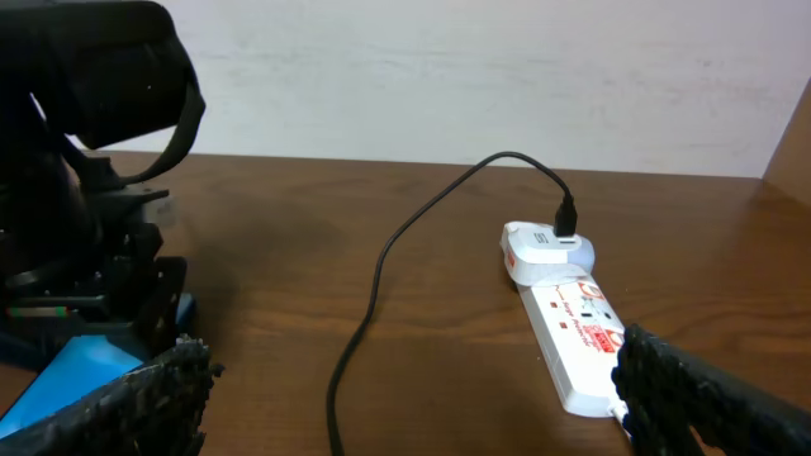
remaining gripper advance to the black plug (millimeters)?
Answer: 237
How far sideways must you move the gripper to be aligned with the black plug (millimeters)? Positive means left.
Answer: -133
